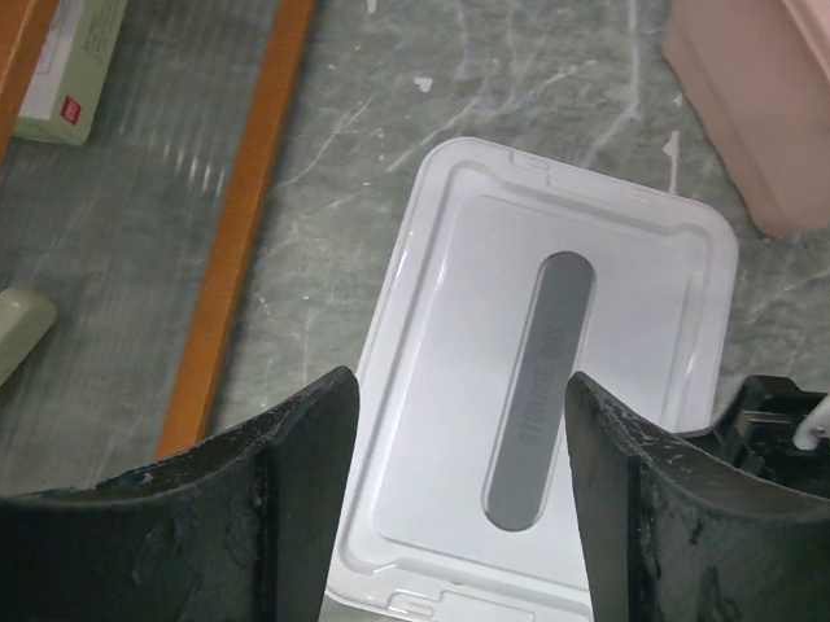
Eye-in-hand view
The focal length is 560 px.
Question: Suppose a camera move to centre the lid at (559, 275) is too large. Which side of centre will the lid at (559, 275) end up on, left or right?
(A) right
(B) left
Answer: (B) left

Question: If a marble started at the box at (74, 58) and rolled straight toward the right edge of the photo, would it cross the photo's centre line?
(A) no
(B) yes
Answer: (B) yes

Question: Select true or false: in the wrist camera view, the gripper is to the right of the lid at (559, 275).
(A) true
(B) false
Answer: (B) false

